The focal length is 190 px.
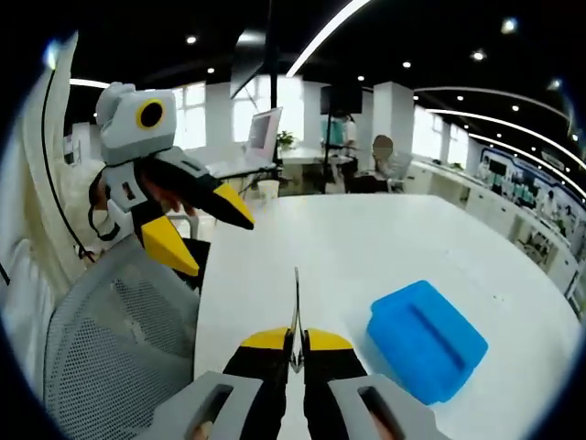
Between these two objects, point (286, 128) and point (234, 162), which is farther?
point (286, 128)

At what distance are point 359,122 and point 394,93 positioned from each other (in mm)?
1246

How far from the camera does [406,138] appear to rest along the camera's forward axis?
3.372m

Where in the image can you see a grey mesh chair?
(110,339)

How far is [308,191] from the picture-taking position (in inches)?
105.15

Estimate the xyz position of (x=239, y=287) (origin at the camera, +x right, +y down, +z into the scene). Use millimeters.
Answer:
(-97, 90, 320)

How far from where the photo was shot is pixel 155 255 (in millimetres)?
101

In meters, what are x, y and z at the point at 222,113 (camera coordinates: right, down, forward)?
(-1.626, -2.762, 3.526)

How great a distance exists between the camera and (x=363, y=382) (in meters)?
0.049

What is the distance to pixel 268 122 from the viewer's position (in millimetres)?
701

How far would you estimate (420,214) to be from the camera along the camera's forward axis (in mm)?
636

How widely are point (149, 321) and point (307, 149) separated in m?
3.219

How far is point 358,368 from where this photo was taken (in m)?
0.061

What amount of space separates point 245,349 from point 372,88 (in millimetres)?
5378

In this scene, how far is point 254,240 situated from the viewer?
456mm

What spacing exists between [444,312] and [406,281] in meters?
0.121

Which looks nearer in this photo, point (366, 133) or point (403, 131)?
point (403, 131)

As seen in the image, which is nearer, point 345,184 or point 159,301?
point 159,301
